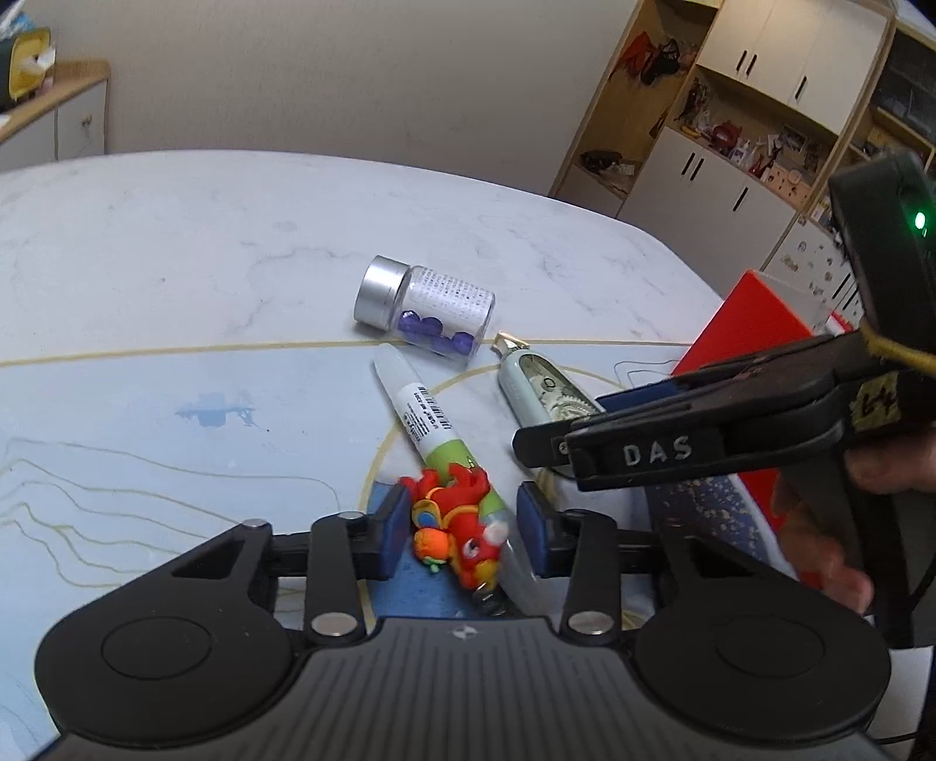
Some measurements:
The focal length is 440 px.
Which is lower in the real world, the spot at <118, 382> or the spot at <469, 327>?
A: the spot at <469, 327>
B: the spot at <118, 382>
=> B
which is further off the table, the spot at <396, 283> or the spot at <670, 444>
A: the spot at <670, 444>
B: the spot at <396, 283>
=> A
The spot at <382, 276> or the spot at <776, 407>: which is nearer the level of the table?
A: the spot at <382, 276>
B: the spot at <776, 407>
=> A
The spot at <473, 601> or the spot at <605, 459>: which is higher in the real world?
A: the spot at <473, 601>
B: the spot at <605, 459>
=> B
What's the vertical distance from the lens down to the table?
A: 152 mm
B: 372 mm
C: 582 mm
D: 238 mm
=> A
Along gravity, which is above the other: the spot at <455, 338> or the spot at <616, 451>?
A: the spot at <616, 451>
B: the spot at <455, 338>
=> A
